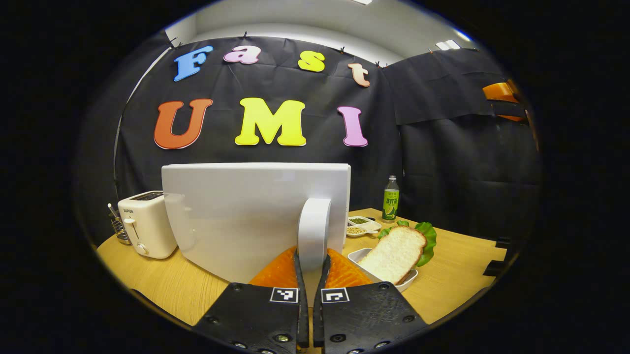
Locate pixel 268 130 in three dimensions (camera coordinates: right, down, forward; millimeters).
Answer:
(-216, -266, 699)

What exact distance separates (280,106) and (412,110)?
3.003ft

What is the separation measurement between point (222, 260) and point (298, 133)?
2.322ft

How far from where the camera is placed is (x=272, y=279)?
77 millimetres

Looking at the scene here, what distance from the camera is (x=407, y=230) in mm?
229

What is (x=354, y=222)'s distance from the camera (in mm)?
548

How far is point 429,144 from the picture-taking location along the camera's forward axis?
807 mm

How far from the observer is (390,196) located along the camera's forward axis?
1.773ft

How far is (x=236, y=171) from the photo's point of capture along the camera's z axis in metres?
0.14

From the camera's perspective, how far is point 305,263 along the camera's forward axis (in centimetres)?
10.8

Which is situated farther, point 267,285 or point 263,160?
point 263,160

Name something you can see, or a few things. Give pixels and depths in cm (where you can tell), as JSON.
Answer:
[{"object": "wooden table", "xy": [457, 280]}, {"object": "wire utensil holder", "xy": [118, 228]}, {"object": "white dish", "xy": [408, 281], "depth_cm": 16.9}, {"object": "white microwave", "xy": [236, 216], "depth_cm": 14.4}, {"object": "cream toaster", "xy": [145, 223]}, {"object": "green bottle", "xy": [391, 199], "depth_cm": 54.0}]

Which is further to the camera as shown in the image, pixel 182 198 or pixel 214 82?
pixel 214 82

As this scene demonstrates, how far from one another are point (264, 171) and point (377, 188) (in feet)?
3.08

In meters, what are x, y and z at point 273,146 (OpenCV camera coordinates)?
(-0.187, -0.175, 0.711)

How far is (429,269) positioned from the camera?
0.716 ft

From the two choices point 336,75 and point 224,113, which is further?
point 336,75

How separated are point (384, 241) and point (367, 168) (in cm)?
73.1
